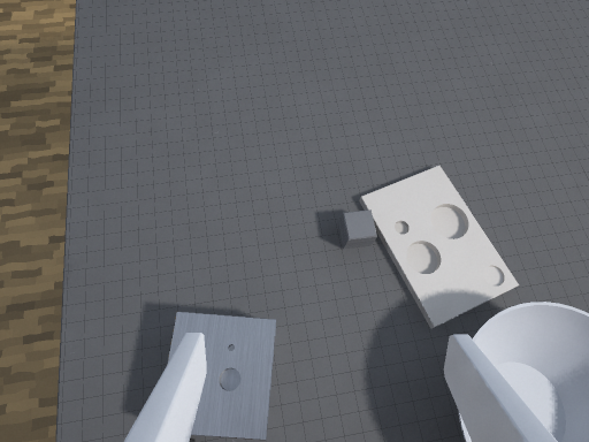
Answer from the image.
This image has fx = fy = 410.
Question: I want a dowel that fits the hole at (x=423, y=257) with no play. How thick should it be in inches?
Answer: Around 1.4 inches.

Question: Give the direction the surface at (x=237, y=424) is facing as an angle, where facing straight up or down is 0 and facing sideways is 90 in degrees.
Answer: Around 0 deg.

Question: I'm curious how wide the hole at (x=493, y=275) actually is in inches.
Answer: Around 0.8 inches.

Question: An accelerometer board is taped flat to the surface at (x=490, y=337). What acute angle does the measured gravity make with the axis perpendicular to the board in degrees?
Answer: Around 57 deg.

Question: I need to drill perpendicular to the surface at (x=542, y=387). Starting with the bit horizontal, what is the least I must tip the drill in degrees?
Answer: Around 90 deg.

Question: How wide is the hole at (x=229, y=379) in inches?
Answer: Around 0.7 inches.

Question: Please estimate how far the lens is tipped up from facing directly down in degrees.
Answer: Around 23 deg.

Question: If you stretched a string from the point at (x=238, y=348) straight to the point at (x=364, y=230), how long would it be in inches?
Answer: Around 6.2 inches.

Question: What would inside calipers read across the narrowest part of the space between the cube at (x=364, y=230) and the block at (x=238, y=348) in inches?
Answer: Around 4.0 inches.

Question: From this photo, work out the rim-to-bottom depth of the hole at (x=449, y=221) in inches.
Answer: Around 0.3 inches.

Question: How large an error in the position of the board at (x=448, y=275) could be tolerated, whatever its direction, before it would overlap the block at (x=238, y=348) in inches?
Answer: Around 5.3 inches.

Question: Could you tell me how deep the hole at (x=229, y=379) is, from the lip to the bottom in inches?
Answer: Around 0.6 inches.

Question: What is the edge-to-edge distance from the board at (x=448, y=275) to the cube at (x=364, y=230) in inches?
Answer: Around 0.2 inches.

